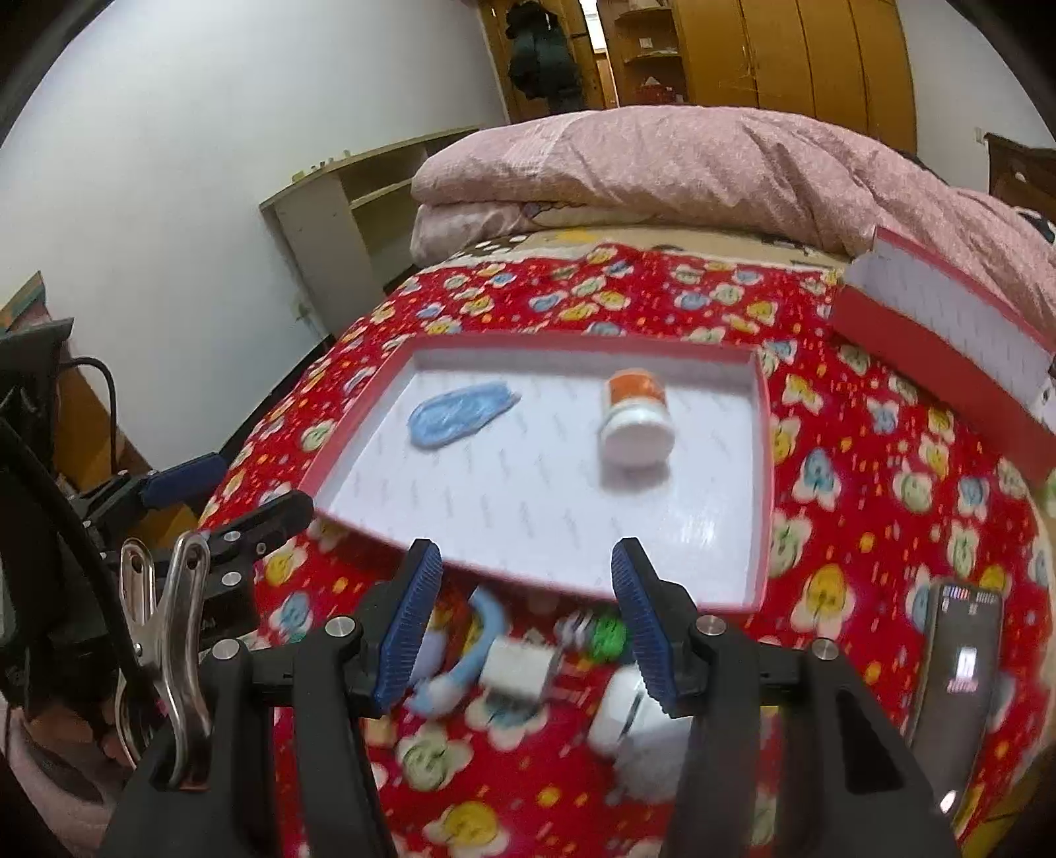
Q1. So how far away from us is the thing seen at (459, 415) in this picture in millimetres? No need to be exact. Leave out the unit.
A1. 286

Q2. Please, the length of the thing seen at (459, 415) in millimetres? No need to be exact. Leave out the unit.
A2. 82

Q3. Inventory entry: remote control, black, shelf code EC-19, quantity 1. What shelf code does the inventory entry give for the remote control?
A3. EC-19

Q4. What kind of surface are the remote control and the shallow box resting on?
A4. A bed with a red floral cover

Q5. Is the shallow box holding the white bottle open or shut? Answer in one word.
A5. Open

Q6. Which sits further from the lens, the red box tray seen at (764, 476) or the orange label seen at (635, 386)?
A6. orange label

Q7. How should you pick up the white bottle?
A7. Grip it gently around its sides and lift it straight up without squeezing too hard.

